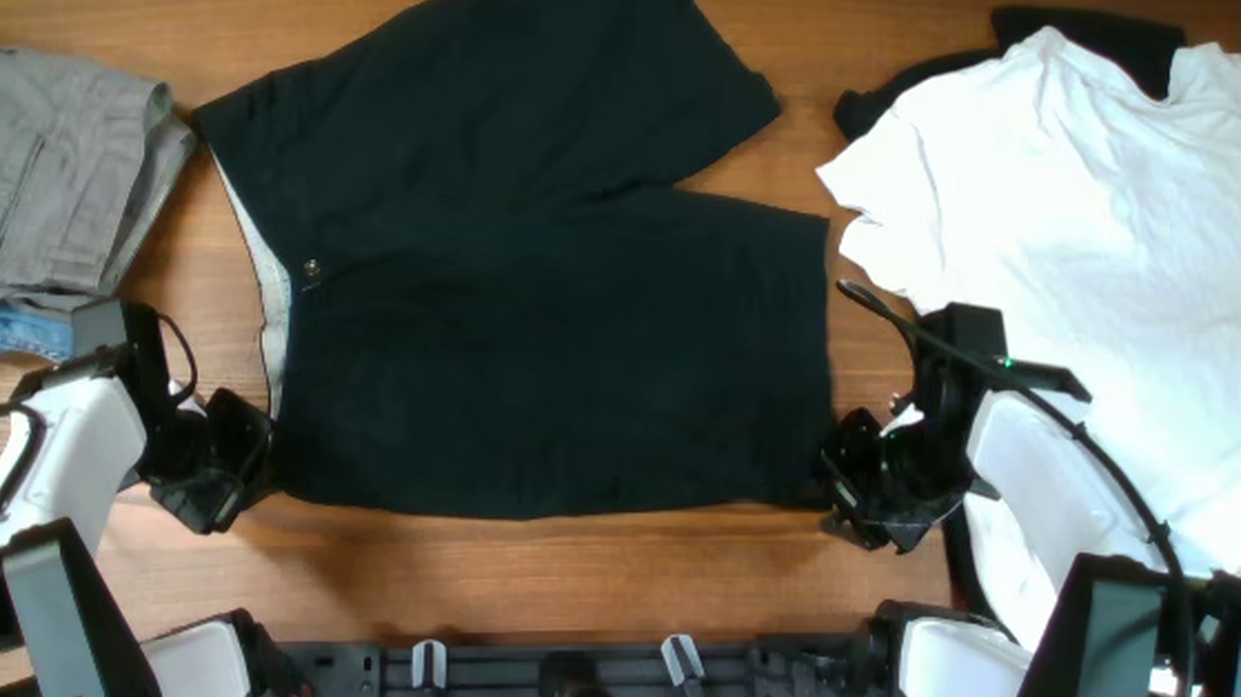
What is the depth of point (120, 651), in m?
0.46
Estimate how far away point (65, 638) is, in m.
0.43
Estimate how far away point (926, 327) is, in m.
0.76
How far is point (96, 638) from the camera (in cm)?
43.5
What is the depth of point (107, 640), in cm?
44.6
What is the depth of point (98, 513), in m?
0.54
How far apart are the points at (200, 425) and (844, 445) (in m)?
0.49
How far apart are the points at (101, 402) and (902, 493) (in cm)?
55.2
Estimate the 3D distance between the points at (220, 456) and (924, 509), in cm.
54.4
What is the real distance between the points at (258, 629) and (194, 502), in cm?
12.3
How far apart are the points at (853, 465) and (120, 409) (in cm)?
53.0
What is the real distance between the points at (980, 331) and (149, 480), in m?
0.60
